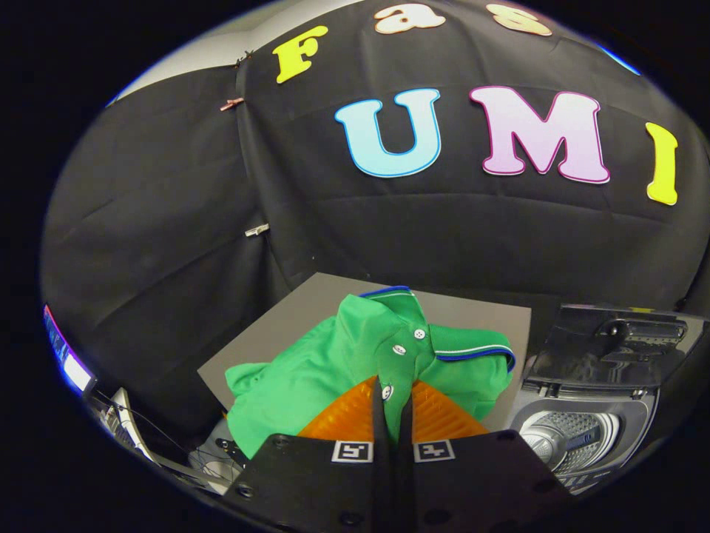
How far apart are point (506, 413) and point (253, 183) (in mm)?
1363

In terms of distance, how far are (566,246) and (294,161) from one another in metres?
1.112

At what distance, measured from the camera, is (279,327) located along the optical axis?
363 millimetres

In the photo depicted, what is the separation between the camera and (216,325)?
1037 millimetres

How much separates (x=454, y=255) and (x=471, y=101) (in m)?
0.600

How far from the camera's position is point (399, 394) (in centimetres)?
11.0

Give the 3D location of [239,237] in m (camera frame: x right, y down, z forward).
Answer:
(-0.585, -0.165, 1.115)

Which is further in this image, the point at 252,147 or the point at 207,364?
the point at 252,147

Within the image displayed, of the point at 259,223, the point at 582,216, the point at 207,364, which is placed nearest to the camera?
the point at 207,364

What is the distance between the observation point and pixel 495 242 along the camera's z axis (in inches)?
26.57

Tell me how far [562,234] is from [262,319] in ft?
2.656

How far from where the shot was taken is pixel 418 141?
0.640 meters

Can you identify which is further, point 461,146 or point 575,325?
point 461,146

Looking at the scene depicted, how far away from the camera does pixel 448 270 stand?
834mm

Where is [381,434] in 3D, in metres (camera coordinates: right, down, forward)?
(0.007, 0.077, 0.074)

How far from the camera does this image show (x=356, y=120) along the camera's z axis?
702mm

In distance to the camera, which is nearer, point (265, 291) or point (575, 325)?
point (575, 325)

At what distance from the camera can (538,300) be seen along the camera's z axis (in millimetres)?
664

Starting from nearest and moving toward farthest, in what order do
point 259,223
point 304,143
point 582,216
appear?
point 582,216
point 304,143
point 259,223

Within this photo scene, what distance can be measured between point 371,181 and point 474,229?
0.404 metres

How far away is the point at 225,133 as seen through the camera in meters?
0.965

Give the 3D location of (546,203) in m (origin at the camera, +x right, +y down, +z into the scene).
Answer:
(0.533, -0.219, 0.508)

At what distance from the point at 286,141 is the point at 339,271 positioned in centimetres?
76.1
